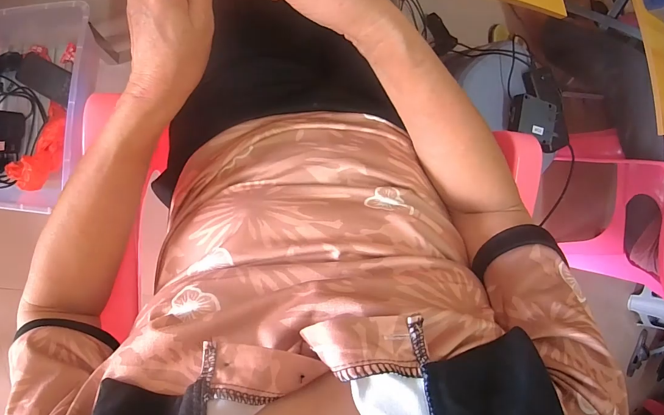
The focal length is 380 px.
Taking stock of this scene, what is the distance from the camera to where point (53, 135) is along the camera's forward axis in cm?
45.3

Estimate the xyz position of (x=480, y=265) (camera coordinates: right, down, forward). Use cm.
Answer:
(11.6, 4.5, 27.4)

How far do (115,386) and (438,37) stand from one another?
998 millimetres

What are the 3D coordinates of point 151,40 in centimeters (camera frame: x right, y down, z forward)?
(-11.8, -11.4, 21.7)

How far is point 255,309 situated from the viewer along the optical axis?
0.210 m

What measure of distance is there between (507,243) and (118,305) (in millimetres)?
337

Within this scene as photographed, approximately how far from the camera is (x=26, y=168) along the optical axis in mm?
416

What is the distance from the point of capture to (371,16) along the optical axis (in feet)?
0.734

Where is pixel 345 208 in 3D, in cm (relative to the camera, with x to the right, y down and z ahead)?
(1.0, 0.1, 27.5)

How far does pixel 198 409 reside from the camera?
0.529 feet

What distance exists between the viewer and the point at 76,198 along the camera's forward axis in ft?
0.774

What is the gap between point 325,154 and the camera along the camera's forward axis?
0.981 ft

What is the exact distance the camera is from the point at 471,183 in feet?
0.981

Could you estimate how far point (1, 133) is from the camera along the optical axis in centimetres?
41.5

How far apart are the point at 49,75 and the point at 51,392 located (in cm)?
52.1
